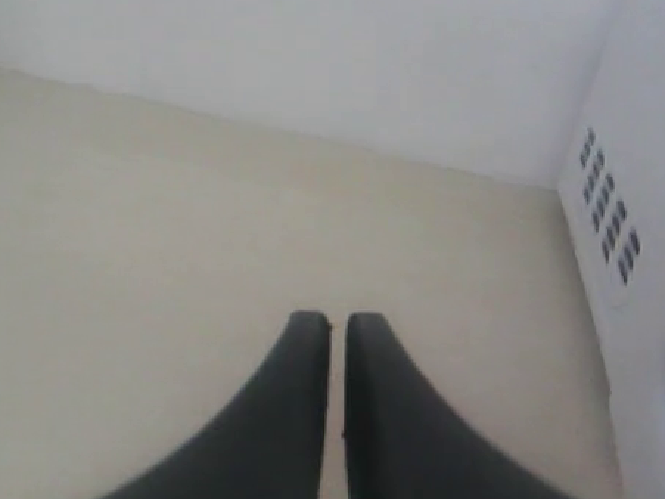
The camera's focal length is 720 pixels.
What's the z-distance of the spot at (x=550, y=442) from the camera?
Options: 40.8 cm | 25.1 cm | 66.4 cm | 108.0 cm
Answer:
40.8 cm
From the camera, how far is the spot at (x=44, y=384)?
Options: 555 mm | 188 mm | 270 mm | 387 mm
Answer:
387 mm
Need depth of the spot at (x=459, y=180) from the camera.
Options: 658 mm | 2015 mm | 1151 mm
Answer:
658 mm
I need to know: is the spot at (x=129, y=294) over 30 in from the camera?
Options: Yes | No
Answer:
No
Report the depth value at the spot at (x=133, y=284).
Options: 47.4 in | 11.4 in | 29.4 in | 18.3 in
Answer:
18.3 in
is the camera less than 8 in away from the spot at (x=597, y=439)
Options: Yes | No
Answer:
No
